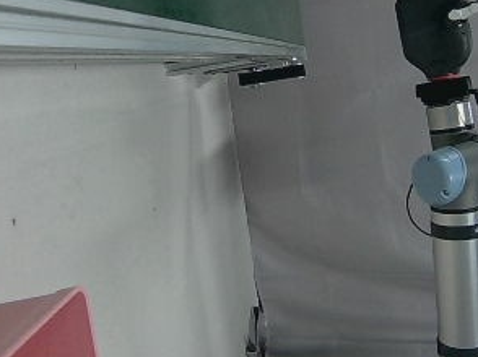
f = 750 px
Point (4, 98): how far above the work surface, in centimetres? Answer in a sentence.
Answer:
Its height is 0.0 cm.
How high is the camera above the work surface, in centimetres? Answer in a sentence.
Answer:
It's 31.6 cm up.
